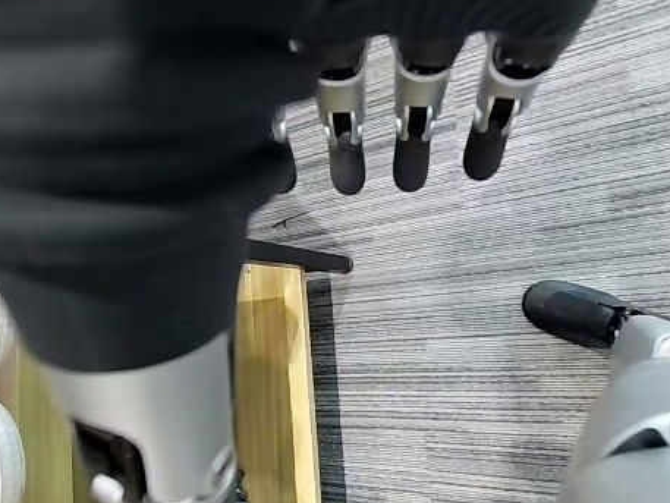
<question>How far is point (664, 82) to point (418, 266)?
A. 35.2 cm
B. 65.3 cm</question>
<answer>A</answer>
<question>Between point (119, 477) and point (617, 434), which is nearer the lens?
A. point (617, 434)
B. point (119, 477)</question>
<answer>B</answer>
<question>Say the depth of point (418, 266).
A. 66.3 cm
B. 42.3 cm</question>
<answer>A</answer>
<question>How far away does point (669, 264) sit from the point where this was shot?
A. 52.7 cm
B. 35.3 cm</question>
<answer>A</answer>
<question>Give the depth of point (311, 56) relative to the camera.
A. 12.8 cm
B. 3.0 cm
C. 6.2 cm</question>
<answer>C</answer>
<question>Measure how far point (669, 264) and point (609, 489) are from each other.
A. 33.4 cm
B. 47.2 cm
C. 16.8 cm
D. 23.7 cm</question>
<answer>B</answer>
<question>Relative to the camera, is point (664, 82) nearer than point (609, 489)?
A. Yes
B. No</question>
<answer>B</answer>
